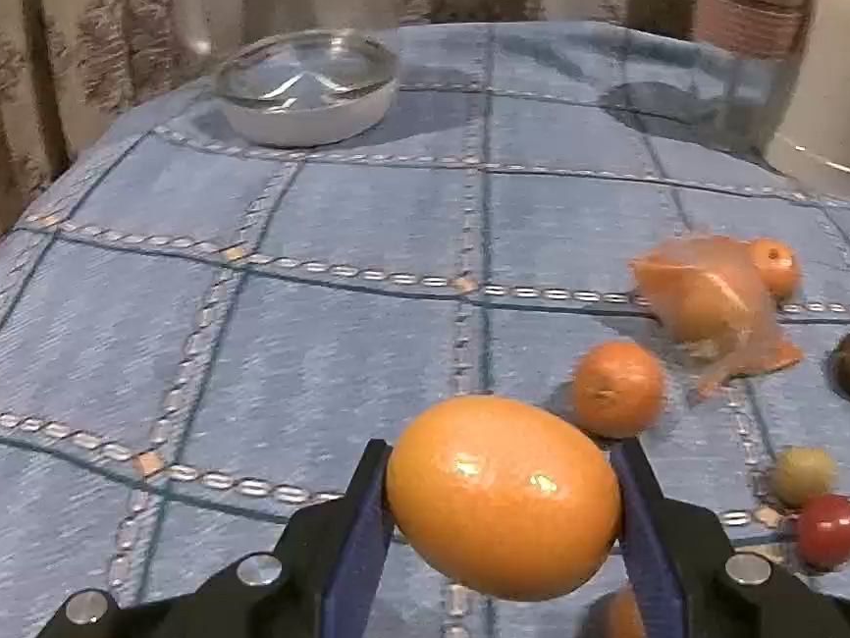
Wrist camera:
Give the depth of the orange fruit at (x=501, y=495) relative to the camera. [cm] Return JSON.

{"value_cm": 9.6}

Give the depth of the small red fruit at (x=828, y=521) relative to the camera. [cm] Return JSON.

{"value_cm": 19.8}

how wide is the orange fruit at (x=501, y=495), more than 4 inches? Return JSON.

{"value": false}

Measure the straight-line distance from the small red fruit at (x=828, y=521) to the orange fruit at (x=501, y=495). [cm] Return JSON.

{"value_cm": 17.0}

